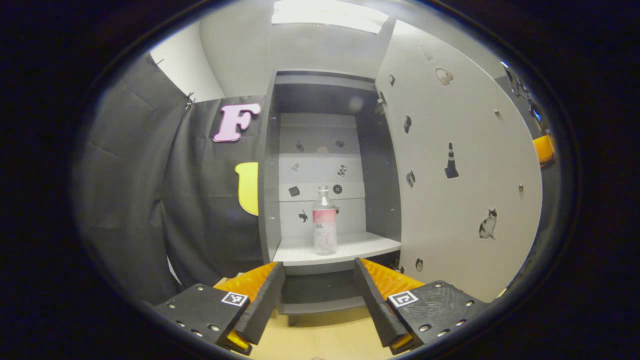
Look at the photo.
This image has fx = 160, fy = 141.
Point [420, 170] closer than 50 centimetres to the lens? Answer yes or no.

Yes

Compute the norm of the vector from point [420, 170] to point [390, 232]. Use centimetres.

28.1 centimetres

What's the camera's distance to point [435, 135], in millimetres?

Depth: 251 millimetres.

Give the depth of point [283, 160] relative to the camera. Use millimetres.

Depth: 679 millimetres.

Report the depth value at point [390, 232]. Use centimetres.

Around 48.4 centimetres.

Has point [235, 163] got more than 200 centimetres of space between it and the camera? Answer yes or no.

No

